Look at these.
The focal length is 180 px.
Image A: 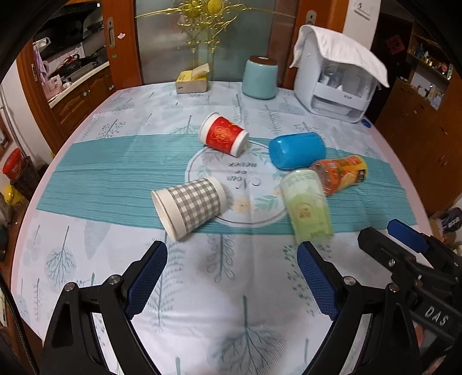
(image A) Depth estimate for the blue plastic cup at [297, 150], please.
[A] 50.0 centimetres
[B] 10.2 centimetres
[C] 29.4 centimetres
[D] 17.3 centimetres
[C]
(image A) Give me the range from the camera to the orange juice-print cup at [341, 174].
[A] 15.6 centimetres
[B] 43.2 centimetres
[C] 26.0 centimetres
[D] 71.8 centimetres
[C]
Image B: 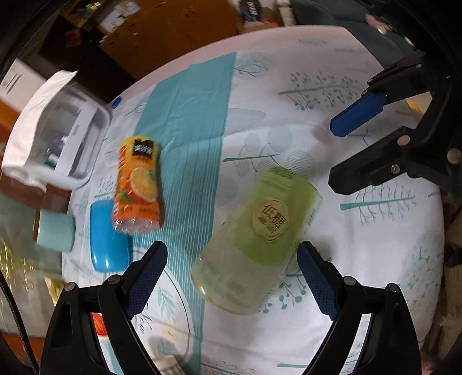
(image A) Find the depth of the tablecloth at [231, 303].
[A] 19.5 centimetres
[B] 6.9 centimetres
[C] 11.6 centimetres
[A]
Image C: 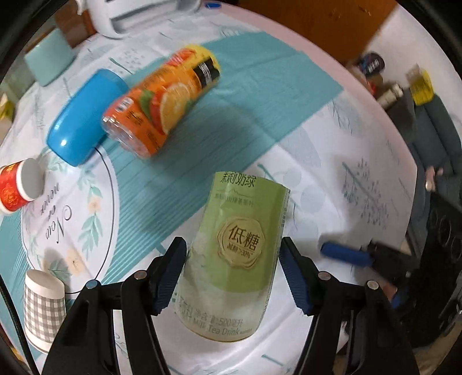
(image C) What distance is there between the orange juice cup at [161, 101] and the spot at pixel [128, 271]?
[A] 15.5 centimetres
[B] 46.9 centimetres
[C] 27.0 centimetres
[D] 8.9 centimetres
[A]
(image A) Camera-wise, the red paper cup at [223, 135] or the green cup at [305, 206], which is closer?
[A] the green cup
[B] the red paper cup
[A]
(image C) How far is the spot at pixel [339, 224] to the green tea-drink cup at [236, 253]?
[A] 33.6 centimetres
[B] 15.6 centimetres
[B]
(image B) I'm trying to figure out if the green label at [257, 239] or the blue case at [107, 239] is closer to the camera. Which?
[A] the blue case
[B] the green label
[B]
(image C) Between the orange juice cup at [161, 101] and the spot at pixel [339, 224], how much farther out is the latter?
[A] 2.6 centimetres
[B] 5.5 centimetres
[B]
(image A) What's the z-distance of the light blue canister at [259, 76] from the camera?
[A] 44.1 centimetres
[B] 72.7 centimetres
[A]
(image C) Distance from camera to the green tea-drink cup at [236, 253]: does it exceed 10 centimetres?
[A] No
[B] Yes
[A]
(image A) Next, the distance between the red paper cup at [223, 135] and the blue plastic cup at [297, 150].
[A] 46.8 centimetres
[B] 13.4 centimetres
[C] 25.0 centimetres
[B]
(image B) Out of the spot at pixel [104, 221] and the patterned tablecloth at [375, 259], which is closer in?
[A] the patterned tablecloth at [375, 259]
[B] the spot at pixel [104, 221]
[A]
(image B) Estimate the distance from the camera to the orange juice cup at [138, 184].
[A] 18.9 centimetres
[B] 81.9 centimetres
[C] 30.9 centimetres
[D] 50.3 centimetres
[A]
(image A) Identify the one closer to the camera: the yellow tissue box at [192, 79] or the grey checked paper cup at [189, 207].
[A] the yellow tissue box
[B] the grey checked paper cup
[B]
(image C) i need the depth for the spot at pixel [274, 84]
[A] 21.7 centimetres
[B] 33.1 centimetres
[A]
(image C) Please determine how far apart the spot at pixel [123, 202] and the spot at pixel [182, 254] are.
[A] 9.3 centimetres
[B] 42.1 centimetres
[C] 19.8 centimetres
[A]
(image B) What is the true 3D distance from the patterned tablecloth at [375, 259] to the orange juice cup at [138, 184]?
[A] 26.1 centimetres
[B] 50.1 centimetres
[A]
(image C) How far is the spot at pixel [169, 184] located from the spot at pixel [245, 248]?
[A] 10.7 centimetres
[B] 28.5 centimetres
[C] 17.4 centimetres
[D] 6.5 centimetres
[A]
